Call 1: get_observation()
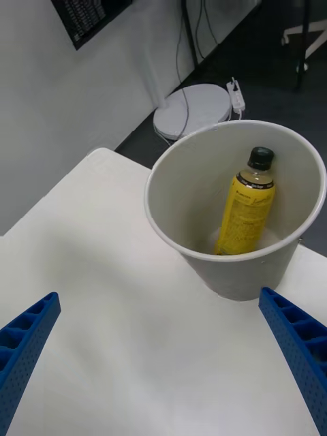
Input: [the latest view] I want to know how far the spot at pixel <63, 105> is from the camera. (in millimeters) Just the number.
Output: 1530
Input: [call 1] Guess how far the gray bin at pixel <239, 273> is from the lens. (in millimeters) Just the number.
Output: 305
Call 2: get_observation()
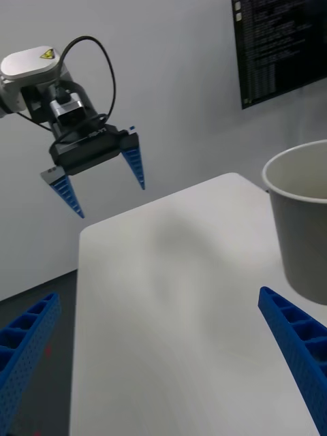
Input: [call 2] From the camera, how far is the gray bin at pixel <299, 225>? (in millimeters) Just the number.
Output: 385
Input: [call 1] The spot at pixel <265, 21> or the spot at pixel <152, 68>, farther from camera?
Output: spot at pixel <265, 21>
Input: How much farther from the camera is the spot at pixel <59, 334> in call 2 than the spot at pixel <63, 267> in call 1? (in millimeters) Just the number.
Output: 914
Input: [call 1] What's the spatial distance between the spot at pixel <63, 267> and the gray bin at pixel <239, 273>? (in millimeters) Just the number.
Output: 444
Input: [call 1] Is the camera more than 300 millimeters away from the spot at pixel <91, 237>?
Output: yes
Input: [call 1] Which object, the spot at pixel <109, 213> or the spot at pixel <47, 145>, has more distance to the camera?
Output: spot at pixel <47, 145>
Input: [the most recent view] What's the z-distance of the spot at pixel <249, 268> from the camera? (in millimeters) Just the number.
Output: 580
